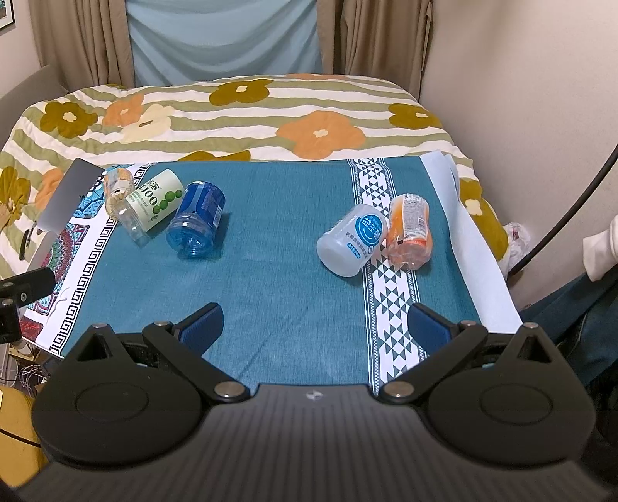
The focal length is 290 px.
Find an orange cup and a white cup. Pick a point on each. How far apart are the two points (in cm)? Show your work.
Orange cup: at (410, 232), depth ≈ 32.4 cm
White cup: at (353, 245), depth ≈ 31.3 cm
Gap in the image plane ≈ 7.0 cm
Depth gap = 32.4 - 31.3 = 1.1 cm
Total distance = √(gap in the image plane² + depth gap²) = √(7.0² + 1.1²) = 7.1 cm
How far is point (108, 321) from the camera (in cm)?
29.5
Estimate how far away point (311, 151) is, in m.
0.841
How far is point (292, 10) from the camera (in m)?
1.182
